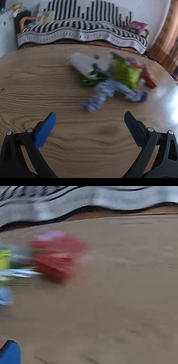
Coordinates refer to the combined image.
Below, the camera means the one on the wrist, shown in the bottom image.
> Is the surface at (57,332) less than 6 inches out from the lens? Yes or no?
No.
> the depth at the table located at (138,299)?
10.0 inches.
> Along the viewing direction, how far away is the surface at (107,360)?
7.4 inches.
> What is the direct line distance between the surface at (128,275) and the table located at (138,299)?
2.1 inches.
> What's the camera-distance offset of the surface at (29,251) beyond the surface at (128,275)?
4.0 inches.
